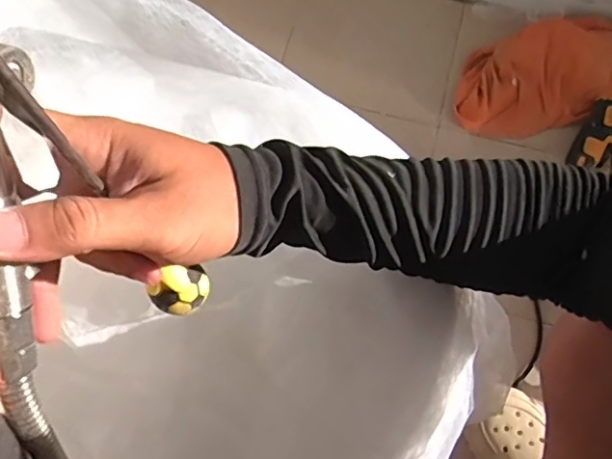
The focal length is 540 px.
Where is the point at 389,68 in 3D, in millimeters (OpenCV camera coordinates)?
(148, -283, 952)

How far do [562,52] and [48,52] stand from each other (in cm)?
83.0

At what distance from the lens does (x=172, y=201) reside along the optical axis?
9.55 inches

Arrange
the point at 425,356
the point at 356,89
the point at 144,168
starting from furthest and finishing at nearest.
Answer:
the point at 356,89 → the point at 425,356 → the point at 144,168

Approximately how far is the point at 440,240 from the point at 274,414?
15.3cm

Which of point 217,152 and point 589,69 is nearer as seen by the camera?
point 217,152

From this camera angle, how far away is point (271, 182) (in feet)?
0.911

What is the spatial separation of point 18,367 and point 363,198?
0.181 metres

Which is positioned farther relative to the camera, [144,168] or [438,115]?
[438,115]

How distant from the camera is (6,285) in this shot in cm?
22.5

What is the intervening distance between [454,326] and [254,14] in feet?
2.543

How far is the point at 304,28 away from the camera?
96.8cm

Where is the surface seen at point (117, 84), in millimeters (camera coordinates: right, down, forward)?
(-119, -92, 353)

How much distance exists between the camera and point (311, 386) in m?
0.351

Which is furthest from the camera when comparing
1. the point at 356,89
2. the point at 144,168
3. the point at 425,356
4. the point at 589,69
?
the point at 356,89

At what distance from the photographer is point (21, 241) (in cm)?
21.0

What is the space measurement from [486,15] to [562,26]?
138 millimetres

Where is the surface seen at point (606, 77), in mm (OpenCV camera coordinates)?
(500, -252, 877)

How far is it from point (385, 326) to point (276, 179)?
0.442ft

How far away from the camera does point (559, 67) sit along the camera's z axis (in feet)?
2.928

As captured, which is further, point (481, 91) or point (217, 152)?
point (481, 91)

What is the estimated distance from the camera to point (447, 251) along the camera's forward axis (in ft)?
1.090

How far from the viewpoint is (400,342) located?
0.359 metres
